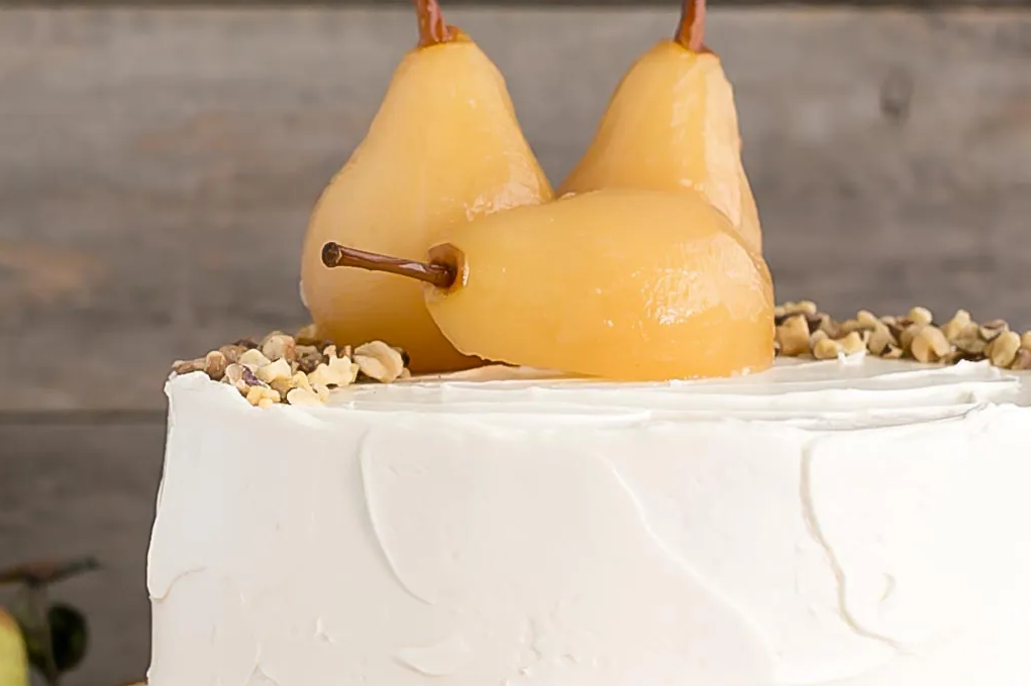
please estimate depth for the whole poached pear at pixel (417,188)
73.0 cm

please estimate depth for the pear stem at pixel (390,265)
69.7 cm

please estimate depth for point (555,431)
64.9 cm

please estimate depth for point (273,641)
67.4 cm

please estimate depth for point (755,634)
65.1 cm

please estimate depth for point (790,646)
65.3 cm

